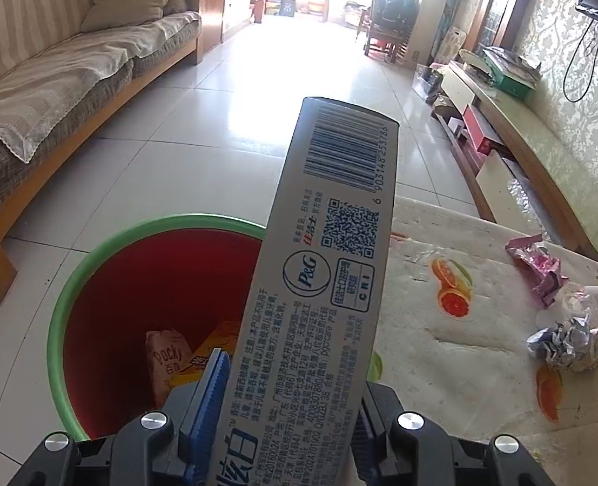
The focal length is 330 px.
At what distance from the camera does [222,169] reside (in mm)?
1125

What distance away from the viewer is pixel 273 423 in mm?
76

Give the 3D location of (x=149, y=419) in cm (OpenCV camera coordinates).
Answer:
(-3.9, 4.5, 7.1)

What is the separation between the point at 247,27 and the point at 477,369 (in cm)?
365.9

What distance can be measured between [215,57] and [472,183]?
185.5 centimetres

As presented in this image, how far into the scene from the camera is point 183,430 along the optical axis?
70 mm

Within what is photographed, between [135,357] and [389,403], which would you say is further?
[135,357]

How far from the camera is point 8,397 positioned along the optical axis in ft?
1.564

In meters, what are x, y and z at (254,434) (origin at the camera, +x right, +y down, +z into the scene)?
(-0.011, 0.049, 0.074)

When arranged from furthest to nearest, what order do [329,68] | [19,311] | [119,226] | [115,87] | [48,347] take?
1. [329,68]
2. [115,87]
3. [119,226]
4. [19,311]
5. [48,347]

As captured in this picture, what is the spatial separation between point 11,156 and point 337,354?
0.884 metres

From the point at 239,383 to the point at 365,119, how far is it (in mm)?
96

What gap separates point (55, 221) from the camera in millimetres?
845

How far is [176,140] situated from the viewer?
4.009ft

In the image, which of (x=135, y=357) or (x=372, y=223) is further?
(x=135, y=357)

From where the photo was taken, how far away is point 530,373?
27.2cm

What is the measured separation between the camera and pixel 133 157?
1105 millimetres

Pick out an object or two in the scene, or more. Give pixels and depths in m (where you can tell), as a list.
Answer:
- sofa (29, 76)
- red bin (105, 292): 0.250 m
- Pocky packet (169, 362): 0.320 m
- long grey toothpaste box (326, 303): 0.088 m
